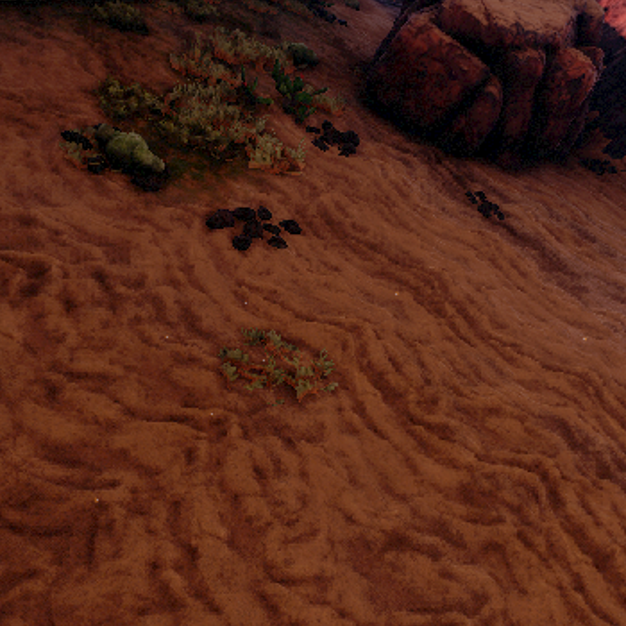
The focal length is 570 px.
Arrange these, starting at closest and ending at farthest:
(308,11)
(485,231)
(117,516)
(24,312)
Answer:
(117,516) < (24,312) < (485,231) < (308,11)

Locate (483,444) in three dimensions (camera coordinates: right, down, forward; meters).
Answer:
(1.01, 0.80, 3.43)

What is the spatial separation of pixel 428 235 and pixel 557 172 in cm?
451

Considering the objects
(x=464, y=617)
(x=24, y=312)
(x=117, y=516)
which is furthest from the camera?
(x=24, y=312)

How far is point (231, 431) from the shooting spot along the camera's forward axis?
2.72 m

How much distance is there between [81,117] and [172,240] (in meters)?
1.65

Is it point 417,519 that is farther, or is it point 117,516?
point 417,519

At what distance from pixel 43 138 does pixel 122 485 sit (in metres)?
3.05

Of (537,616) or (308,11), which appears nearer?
(537,616)

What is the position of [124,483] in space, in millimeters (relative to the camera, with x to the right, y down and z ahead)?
(-800, 728, 2298)

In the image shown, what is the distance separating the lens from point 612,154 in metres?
10.2

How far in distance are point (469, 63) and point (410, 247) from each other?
330 cm

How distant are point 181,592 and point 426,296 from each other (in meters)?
3.12

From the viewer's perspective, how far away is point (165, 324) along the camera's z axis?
10.5 feet

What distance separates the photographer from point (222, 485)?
2499 millimetres

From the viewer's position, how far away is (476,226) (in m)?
6.17

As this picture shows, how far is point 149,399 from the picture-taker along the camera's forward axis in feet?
8.97

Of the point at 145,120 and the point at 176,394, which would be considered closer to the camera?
the point at 176,394

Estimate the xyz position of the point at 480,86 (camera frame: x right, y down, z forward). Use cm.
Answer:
(200, -269, 752)

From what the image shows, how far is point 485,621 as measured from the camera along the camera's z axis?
246 centimetres

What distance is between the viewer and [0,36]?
5.39 meters

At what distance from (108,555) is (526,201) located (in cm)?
669

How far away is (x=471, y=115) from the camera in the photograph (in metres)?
7.46
